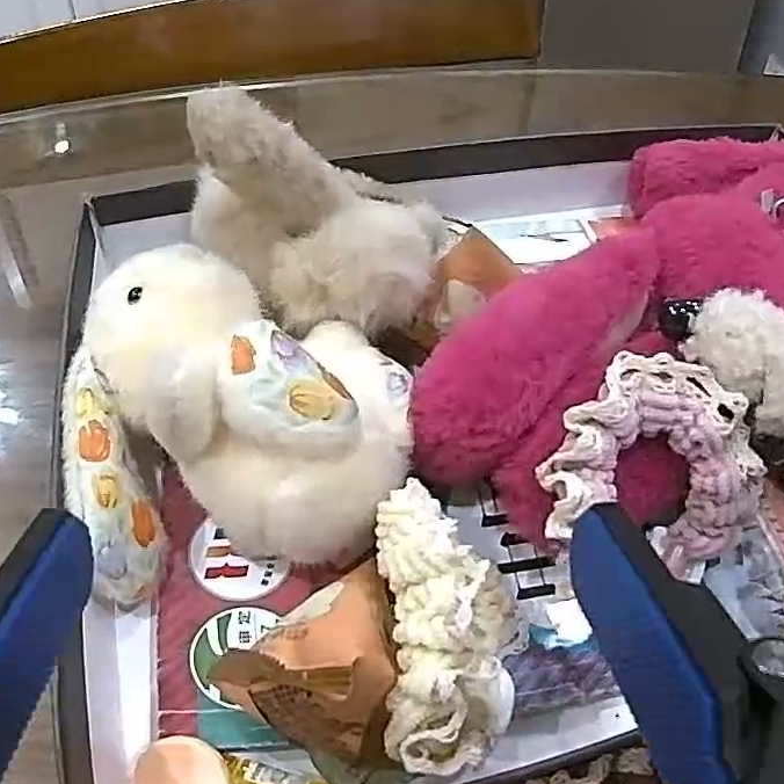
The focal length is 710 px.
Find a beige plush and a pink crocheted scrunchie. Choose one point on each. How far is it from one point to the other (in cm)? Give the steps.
Beige plush: at (306, 229), depth ≈ 20.2 cm
Pink crocheted scrunchie: at (654, 449), depth ≈ 16.3 cm
Difference in the image plane ≈ 10.5 cm
Depth difference = 20.2 - 16.3 = 3.9 cm
Total distance = sqrt(difference in the image plane^2 + depth difference^2) = sqrt(10.5^2 + 3.9^2) = 11.2 cm
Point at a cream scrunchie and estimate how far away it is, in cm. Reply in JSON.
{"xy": [445, 623], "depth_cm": 13.6}
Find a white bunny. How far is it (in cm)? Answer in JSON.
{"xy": [237, 403], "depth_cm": 15.7}
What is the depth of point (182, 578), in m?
0.185
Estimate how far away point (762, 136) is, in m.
0.285
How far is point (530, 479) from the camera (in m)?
0.168
